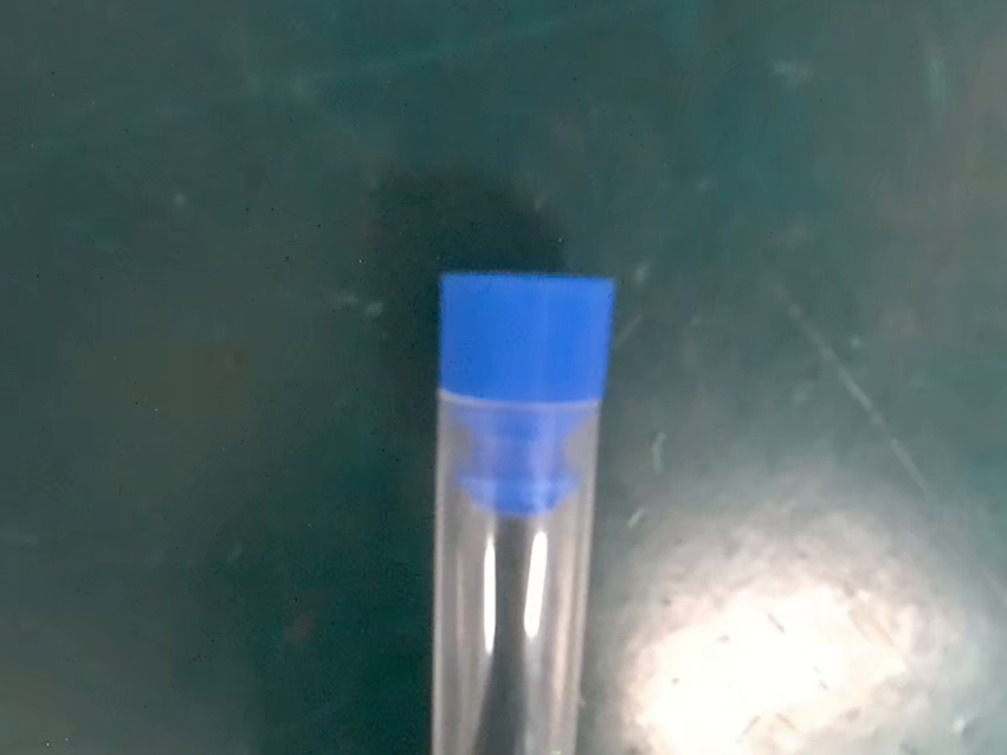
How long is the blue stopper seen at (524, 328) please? around 1.5 centimetres
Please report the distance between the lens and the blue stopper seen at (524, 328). around 6.9 centimetres
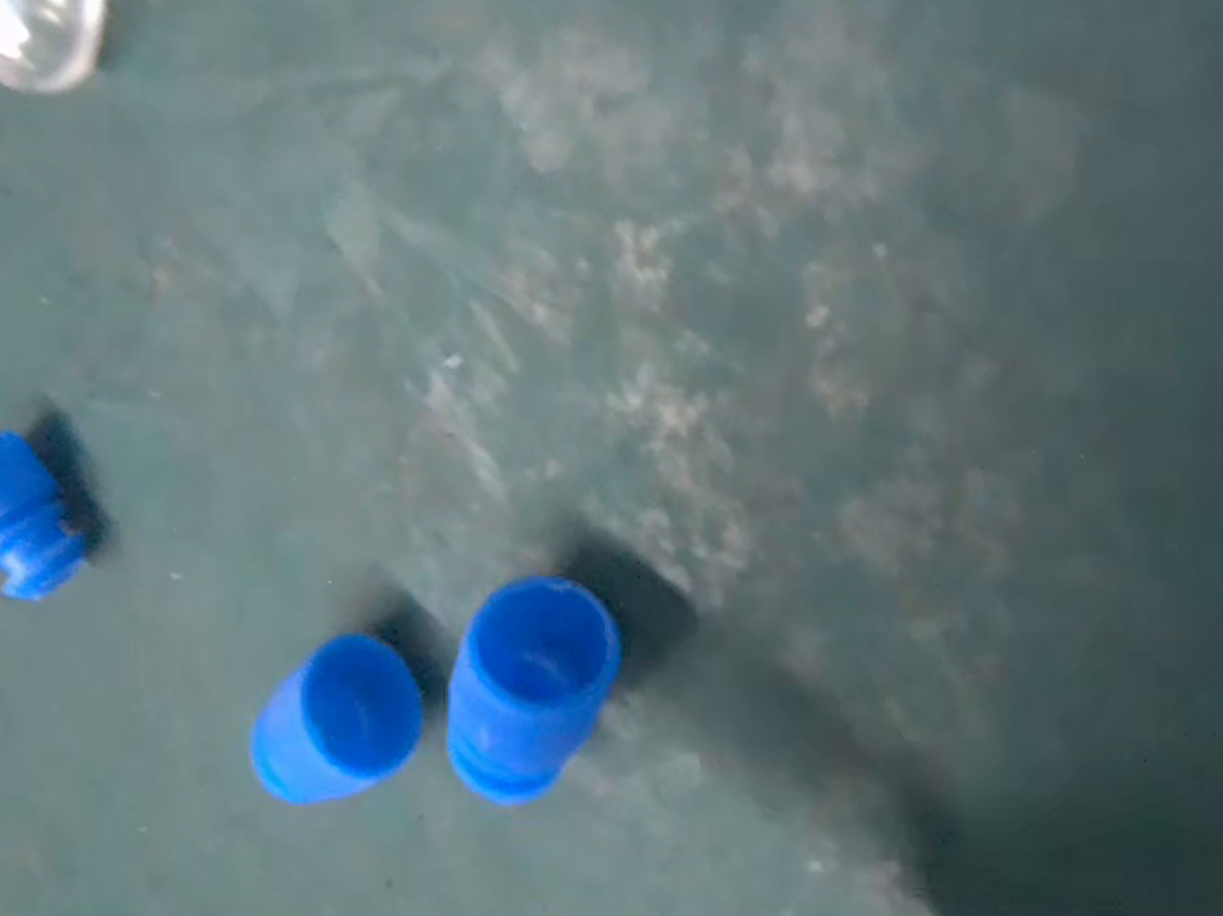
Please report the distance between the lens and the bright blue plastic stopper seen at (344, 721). around 12.4 centimetres
